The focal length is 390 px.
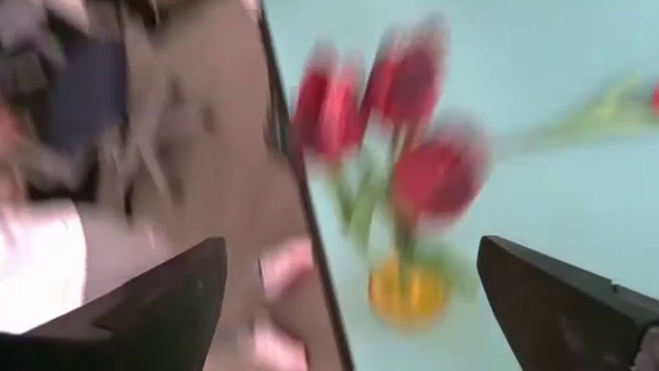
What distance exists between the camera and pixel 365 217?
48.8 centimetres

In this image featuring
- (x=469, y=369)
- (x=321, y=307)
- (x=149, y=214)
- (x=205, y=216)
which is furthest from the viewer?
(x=149, y=214)

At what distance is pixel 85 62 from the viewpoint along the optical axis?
5.716 feet

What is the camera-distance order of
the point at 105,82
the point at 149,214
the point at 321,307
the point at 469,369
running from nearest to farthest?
the point at 469,369 → the point at 321,307 → the point at 105,82 → the point at 149,214

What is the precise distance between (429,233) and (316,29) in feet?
1.230

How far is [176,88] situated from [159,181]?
613 mm

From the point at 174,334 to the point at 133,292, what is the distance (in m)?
0.012

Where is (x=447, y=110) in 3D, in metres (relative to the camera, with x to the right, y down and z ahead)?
(0.143, -0.091, 0.471)

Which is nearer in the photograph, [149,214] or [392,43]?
[392,43]

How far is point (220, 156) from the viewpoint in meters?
1.910

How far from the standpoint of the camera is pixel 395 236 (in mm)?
460

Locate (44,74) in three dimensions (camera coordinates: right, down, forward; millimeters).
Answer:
(-1402, -547, 1868)

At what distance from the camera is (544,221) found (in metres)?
0.386

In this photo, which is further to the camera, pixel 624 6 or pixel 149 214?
pixel 149 214

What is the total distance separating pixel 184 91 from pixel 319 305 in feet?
4.902

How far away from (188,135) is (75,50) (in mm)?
640

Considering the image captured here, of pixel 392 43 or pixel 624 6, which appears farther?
pixel 392 43

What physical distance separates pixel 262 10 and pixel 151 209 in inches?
66.95

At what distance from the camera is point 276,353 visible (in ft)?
4.765

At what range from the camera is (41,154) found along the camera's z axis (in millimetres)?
1545

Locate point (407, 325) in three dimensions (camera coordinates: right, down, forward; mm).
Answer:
(87, 155, 429)

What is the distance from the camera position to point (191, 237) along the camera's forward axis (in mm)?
1871

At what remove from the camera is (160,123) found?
6.683 feet
